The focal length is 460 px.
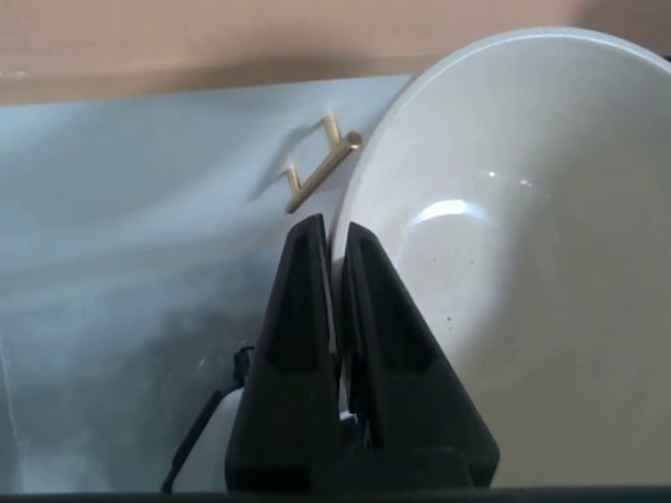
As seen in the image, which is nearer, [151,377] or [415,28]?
[415,28]

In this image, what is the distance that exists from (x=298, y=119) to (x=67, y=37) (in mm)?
145

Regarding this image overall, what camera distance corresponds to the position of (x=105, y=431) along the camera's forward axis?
30.83 inches

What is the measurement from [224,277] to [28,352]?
37.4 cm

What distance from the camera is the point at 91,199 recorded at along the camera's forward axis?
0.311 meters

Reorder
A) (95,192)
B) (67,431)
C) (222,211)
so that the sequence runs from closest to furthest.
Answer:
(95,192) < (222,211) < (67,431)

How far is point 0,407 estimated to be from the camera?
0.682 metres

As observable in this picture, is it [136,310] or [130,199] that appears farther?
[136,310]

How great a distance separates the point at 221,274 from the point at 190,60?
78.3 centimetres

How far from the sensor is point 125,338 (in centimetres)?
82.1

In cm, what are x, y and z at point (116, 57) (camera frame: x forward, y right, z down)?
(16.1, -8.0, -7.1)

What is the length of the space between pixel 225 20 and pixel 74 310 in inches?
30.79

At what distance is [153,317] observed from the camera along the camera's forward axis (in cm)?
84.9

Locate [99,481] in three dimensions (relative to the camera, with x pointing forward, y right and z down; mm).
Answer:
(771, -420, 411)

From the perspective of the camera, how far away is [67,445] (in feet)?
2.473

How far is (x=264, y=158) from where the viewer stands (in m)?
0.338

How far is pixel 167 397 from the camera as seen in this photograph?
2.744 feet
